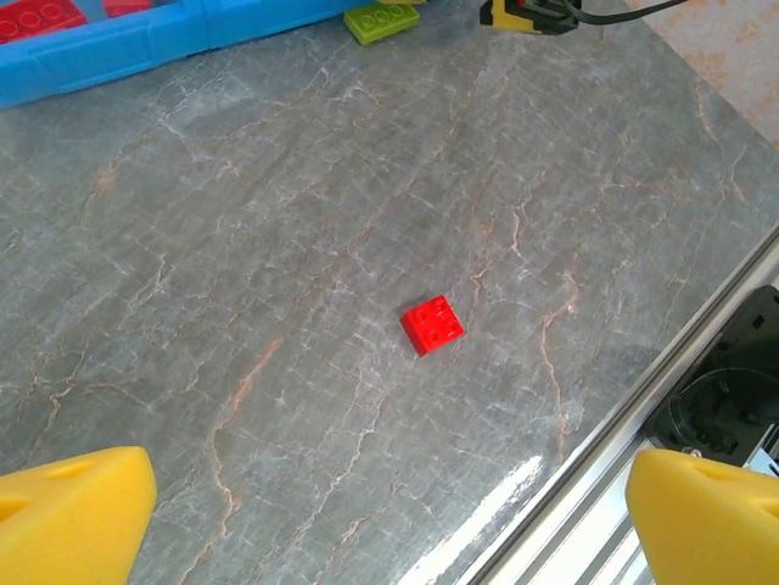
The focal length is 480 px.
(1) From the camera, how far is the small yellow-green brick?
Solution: 16.6 in
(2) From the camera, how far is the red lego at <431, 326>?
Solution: 13.0 in
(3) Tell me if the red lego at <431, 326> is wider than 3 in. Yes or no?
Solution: no
